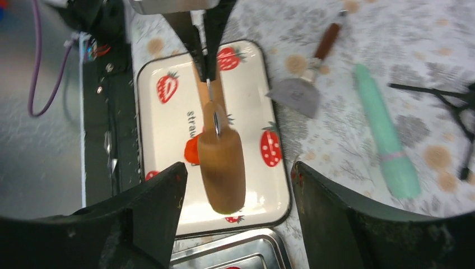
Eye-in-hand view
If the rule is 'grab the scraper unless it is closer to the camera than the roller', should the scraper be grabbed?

yes

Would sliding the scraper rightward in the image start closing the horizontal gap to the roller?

no

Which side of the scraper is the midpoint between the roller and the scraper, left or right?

left

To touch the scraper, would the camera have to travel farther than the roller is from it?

yes

